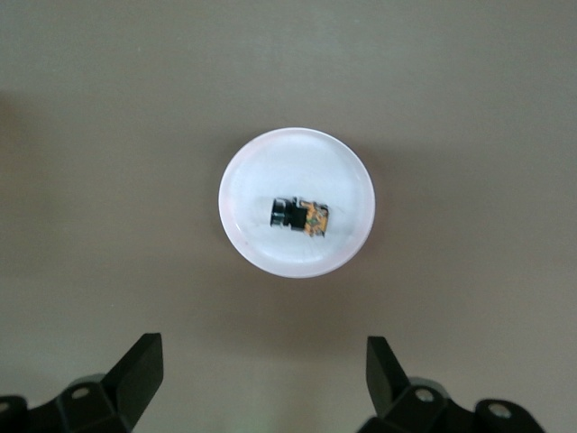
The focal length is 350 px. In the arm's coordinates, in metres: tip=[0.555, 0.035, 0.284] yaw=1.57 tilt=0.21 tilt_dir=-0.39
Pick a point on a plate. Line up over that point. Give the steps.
Plate: at (243, 172)
Spot straight below the gripper: (296, 202)
Error right in the picture ≈ -0.063 m
Error up in the picture ≈ 0.033 m
Picture right, in the arm's axes = (cos(yaw), sin(yaw)) = (cos(1.57), sin(1.57)) = (0.001, 1.000)
Picture up, in the arm's axes = (-sin(yaw), cos(yaw)) = (-1.000, 0.001)
Move = error right · picture right + error up · picture up = -0.063 · (0.001, 1.000) + 0.033 · (-1.000, 0.001) = (-0.033, -0.063) m
New position = tip + move = (0.555, 0.035) + (-0.033, -0.063) = (0.522, -0.028) m
Distance to move = √((-0.033)² + (-0.063)²) = 0.071 m
Lined up before moving (within 0.02 m)? 0.071 ≥ 0.02, so no
